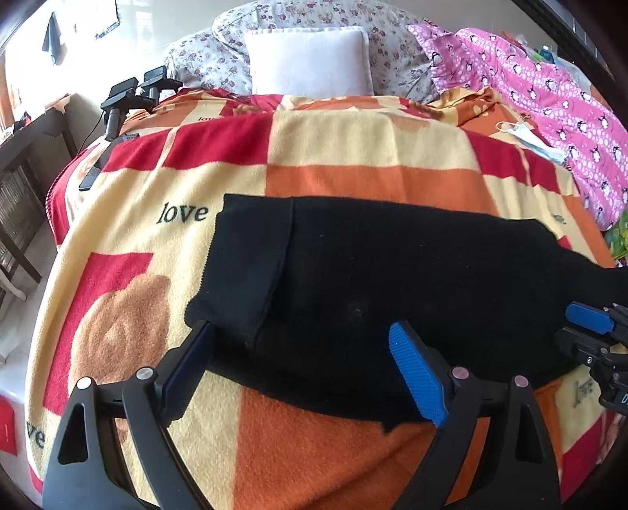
- the depth at the blanket seen at x=353, y=156, in centimeters? Just the number.
= 22.4
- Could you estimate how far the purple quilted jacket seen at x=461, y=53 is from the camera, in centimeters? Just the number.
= Not in view.
- Tell me how far into the scene the point at x=118, y=208 sits, measured from the camera. In centimeters, please. Just the number.
= 19.7
- Does the black pants seen at x=392, y=282 sit beyond the 30 cm mark from the camera? Answer yes or no.
= No.
